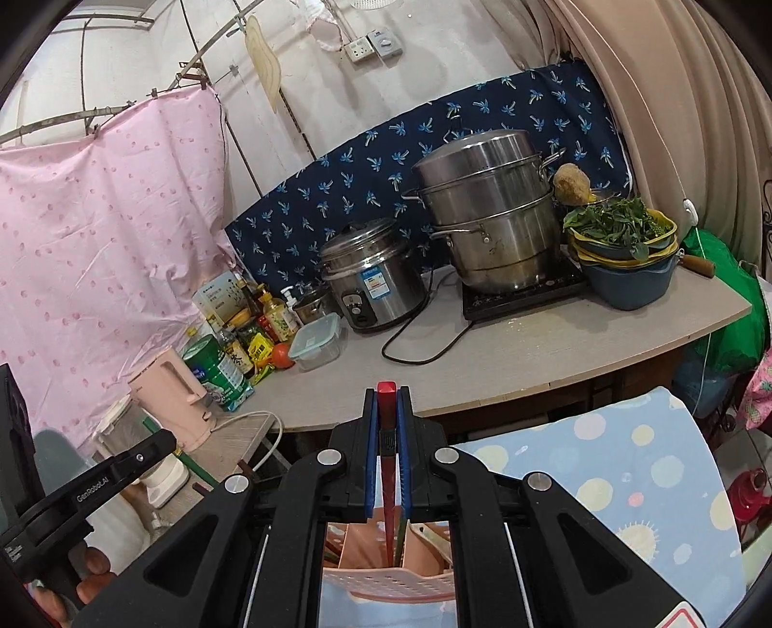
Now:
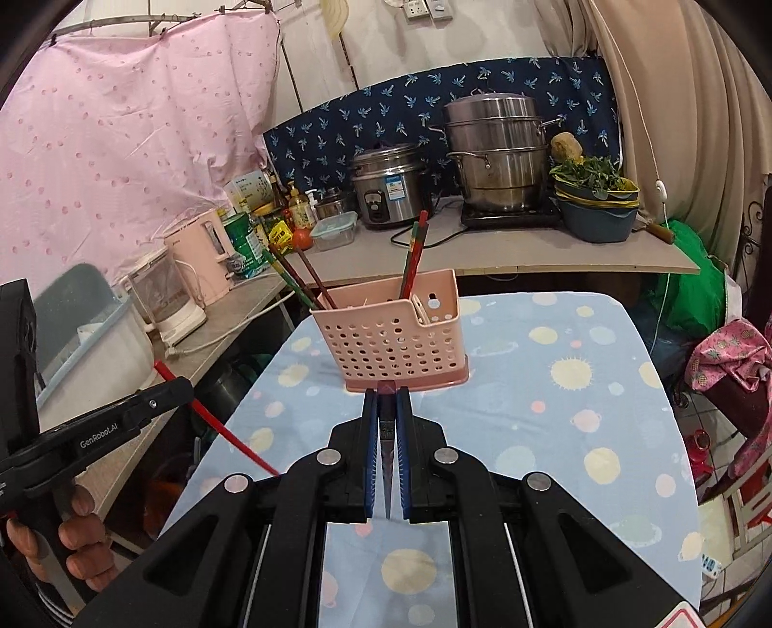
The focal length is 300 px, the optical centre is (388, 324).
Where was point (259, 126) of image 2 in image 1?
[218, 220]
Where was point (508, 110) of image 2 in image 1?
[497, 156]
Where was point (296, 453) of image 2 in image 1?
out of view
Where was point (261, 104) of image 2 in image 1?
[216, 195]
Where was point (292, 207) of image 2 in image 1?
[267, 314]
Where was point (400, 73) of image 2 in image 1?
[357, 131]
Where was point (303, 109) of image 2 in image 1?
[261, 193]
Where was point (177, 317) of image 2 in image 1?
[158, 473]
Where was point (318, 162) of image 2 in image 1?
[289, 253]
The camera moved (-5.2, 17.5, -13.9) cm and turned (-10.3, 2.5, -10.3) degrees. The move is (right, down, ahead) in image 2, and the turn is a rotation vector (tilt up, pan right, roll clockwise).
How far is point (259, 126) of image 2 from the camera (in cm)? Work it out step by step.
Same point in image 1: (218, 220)
Lens distortion: too large to triangulate
Estimated depth ≈ 103.1 cm
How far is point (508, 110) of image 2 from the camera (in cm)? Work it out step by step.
Same point in image 1: (497, 156)
Lens distortion: too large to triangulate
Estimated depth ≈ 53.7 cm
